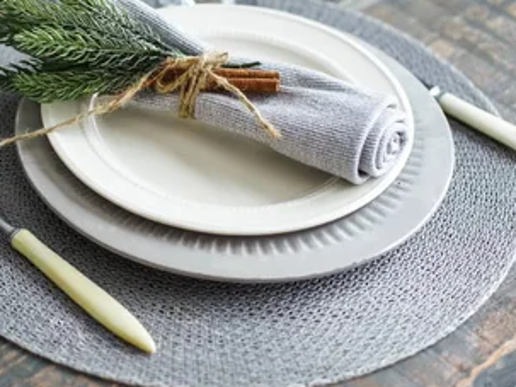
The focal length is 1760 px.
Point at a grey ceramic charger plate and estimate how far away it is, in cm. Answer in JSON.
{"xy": [261, 248], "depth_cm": 103.1}
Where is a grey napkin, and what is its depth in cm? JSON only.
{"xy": [297, 106], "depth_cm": 107.8}
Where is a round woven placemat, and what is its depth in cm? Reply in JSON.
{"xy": [196, 307], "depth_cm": 102.3}
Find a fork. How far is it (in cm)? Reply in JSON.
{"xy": [40, 254], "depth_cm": 104.1}
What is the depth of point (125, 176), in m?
1.061
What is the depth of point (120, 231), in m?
1.037
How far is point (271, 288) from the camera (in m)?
1.035
